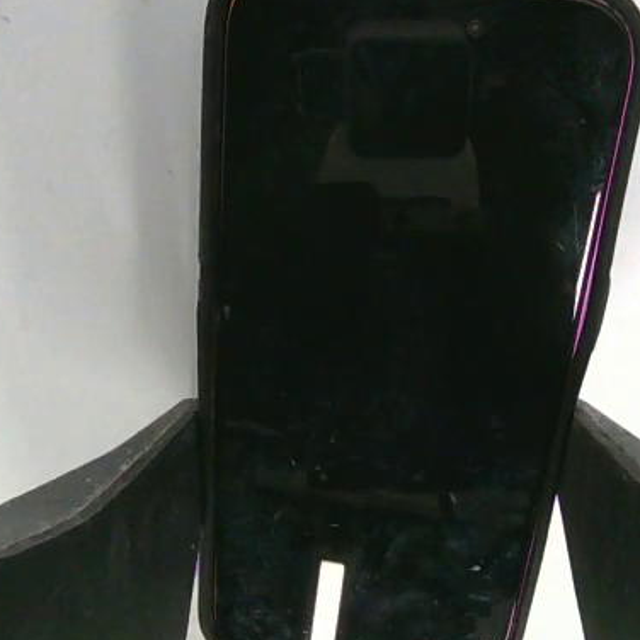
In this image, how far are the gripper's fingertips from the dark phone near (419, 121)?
~6.3 centimetres
